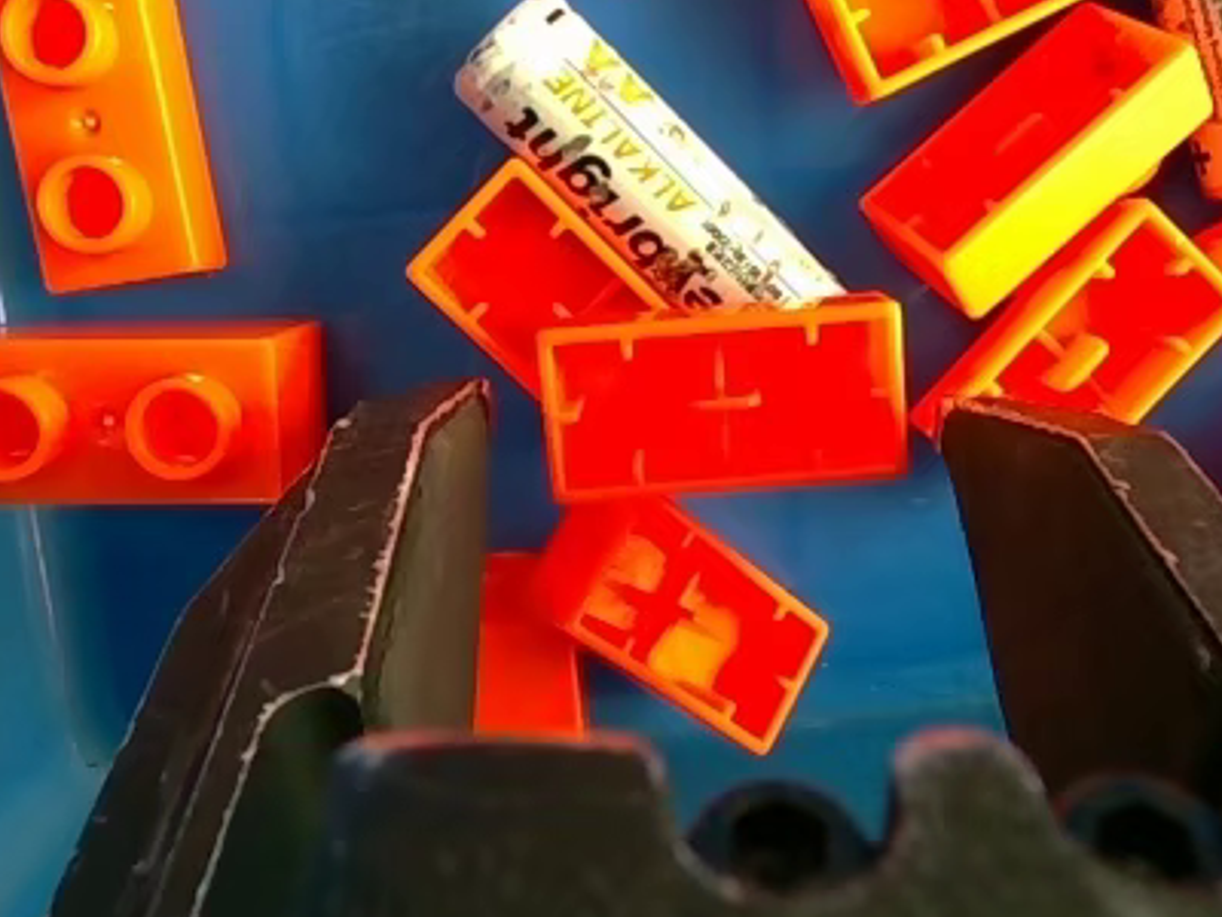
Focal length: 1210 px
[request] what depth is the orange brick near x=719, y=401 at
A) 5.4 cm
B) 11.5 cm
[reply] B
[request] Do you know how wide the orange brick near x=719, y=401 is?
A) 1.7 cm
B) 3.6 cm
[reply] A
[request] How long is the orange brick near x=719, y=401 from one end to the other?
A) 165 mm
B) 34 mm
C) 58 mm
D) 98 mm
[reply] B
